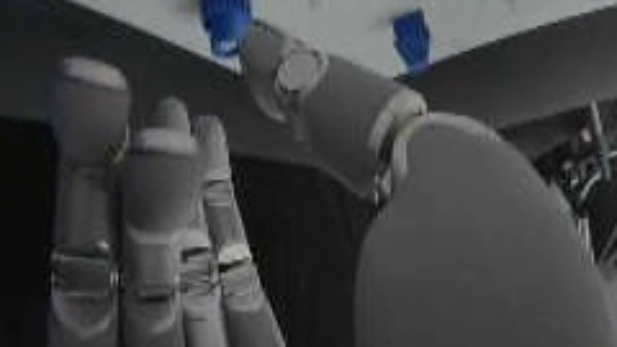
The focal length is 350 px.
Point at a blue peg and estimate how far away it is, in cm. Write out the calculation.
Location: (227, 14)
Edges: (200, 24), (254, 15)
Size in pixels = sqrt((254 - 200)**2 + (24 - 15)**2) = 55 px
Physical size ~ 2.2 cm
Distance from the camera = focal length * physical size / size in pixels = 350 * 2.2 / 55 = 14.0 cm
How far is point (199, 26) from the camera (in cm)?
15.9
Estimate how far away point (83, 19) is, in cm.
13.4
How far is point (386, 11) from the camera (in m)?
0.17
